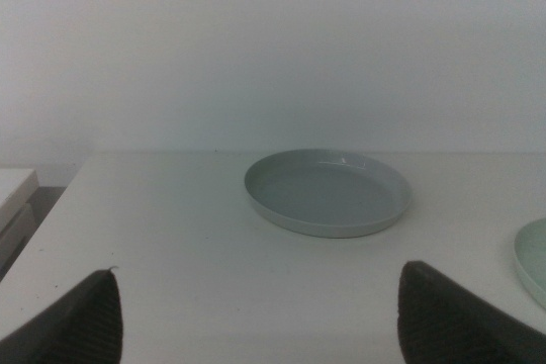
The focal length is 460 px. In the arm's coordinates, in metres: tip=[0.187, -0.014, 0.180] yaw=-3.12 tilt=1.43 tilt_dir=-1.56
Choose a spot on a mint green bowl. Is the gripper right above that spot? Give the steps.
Mint green bowl: at (543, 267)
Going straight down, the gripper lands: below the image
Error right in the image ≈ 0.274 m
Error up in the image ≈ 0.232 m
Image right, in the arm's axes = (cos(yaw), sin(yaw)) = (cos(-3.12), sin(-3.12)) = (-1.000, -0.022)
Image up, in the arm's axes = (-sin(yaw), cos(yaw)) = (0.022, -1.000)
Move = error right × image right + error up × image up = 0.274 × (-1.000, -0.022) + 0.232 × (0.022, -1.000) = (-0.269, -0.238) m
New position = tip + move = (0.187, -0.014) + (-0.269, -0.238) = (-0.082, -0.252) m
Length of the move = √((-0.269)² + (-0.238)²) = 0.359 m
Lined up (within 0.02 m)? 0.359 ≥ 0.02, so no
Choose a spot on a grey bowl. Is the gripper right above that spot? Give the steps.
Grey bowl: at (328, 190)
Going straight down, the gripper lands: below the image
Error right in the image ≈ 0.105 m
Error up in the image ≈ 0.376 m
Image right, in the arm's axes = (cos(yaw), sin(yaw)) = (cos(-3.12), sin(-3.12)) = (-1.000, -0.022)
Image up, in the arm's axes = (-sin(yaw), cos(yaw)) = (0.022, -1.000)
Move = error right × image right + error up × image up = 0.105 × (-1.000, -0.022) + 0.376 × (0.022, -1.000) = (-0.097, -0.378) m
New position = tip + move = (0.187, -0.014) + (-0.097, -0.378) = (0.090, -0.392) m
Length of the move = √((-0.097)² + (-0.378)²) = 0.390 m
Lined up (within 0.02 m)? 0.390 ≥ 0.02, so no
